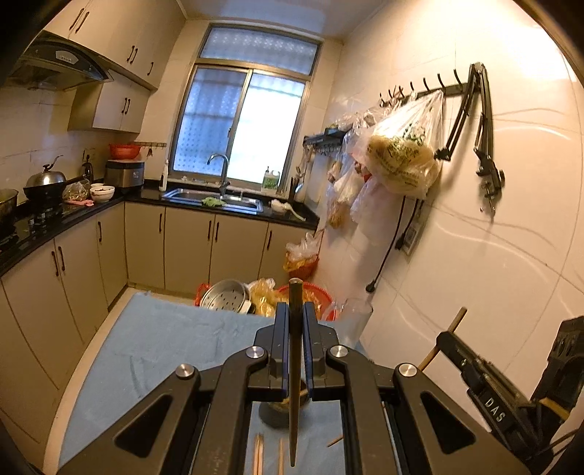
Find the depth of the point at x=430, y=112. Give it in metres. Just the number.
0.479
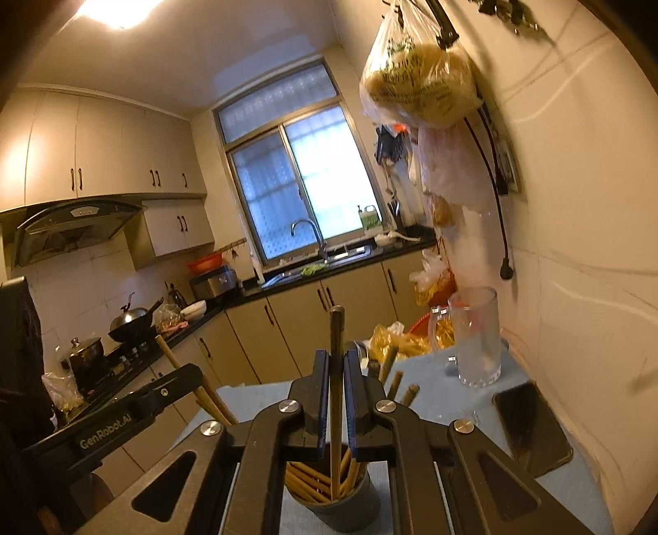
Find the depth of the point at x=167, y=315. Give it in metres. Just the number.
1.369
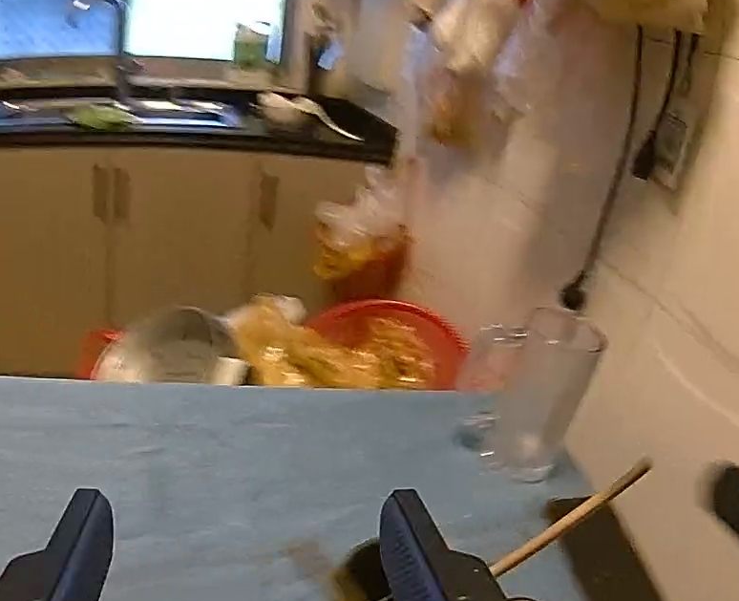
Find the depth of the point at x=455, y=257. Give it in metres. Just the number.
1.154
